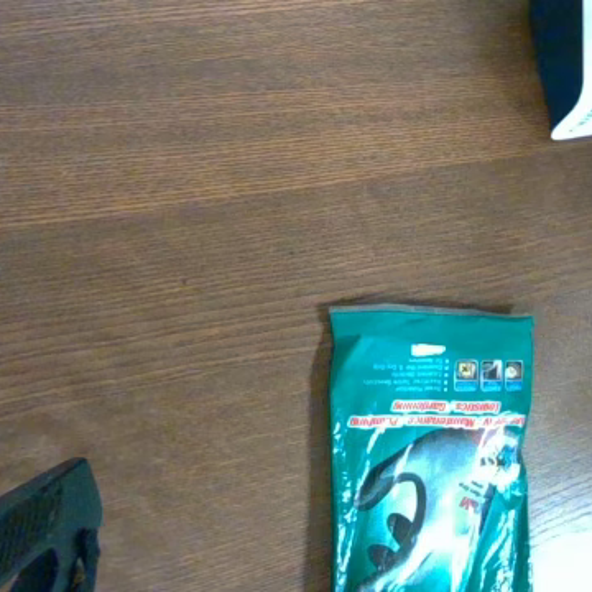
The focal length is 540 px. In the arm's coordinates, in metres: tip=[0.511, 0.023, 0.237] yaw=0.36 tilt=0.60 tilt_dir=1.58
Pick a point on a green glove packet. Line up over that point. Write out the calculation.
Green glove packet: at (431, 444)
Spot straight below the gripper: (275, 388)
Error right in the image ≈ 0.098 m
Error up in the image ≈ -0.036 m
Image right, in the arm's axes = (cos(yaw), sin(yaw)) = (cos(0.36), sin(0.36)) = (0.936, 0.352)
Image up, in the arm's axes = (-sin(yaw), cos(yaw)) = (-0.352, 0.936)
Move = error right × image right + error up × image up = 0.098 × (0.936, 0.352) + (-0.036) × (-0.352, 0.936) = (0.104, 0.001) m
Goal = tip + move = (0.511, 0.023) + (0.104, 0.001) = (0.615, 0.024) m
Distance to move = √(0.104² + 0.001²) = 0.104 m
Lined up before moving (within 0.02 m)? 0.104 ≥ 0.02, so no
